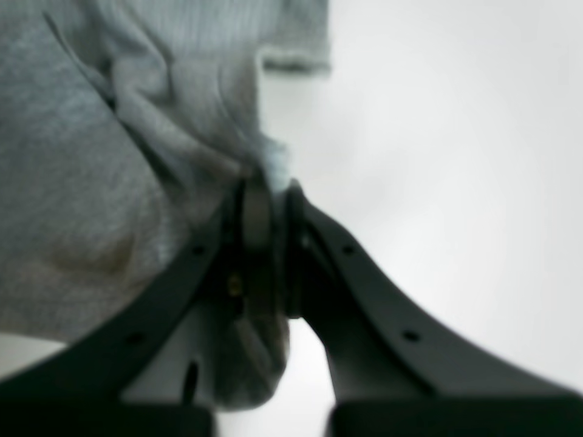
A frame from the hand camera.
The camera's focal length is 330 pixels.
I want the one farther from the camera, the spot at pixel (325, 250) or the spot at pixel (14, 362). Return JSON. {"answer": "spot at pixel (14, 362)"}
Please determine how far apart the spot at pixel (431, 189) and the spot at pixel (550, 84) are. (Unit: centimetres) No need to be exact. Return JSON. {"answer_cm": 15}
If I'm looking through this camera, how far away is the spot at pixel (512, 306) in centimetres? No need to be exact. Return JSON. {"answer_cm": 26}
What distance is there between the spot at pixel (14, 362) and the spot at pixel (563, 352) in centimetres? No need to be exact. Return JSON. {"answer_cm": 38}
